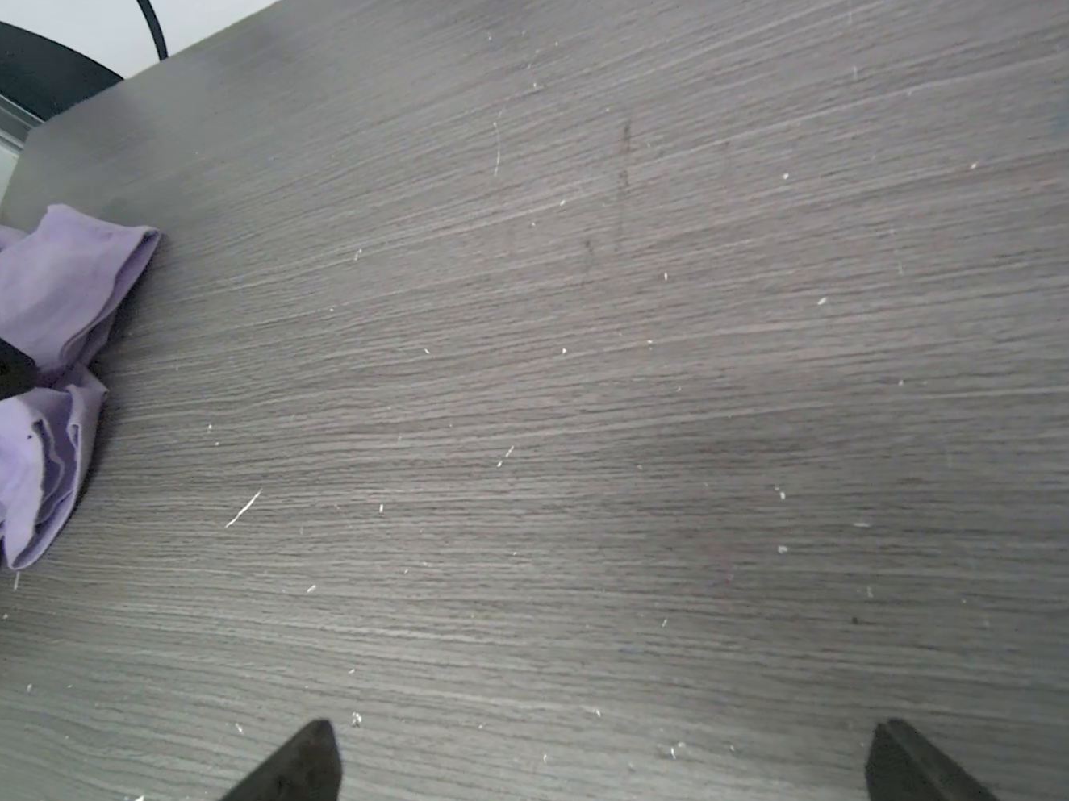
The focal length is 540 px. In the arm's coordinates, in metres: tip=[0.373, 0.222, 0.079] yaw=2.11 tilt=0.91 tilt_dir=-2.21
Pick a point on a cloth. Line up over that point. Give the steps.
Cloth: at (49, 281)
Going straight down, the gripper lands at: (705, 709)
Offset right in the image: about -0.380 m
Offset up in the image: about 0.214 m
Image right, in the arm's axes = (cos(yaw), sin(yaw)) = (cos(2.11), sin(2.11)) = (-0.513, 0.858)
Image up, in the arm's axes = (-sin(yaw), cos(yaw)) = (-0.858, -0.513)
Move = offset right * image right + offset up * image up = -0.380 * (-0.513, 0.858) + 0.214 * (-0.858, -0.513) = (0.011, -0.436) m
Goal = tip + move = (0.373, 0.222) + (0.011, -0.436) = (0.384, -0.214) m
Length of the move = sqrt(0.011^2 + (-0.436)^2) = 0.436 m
Lined up to begin with (within 0.02 m)? 0.436 >= 0.02, so no
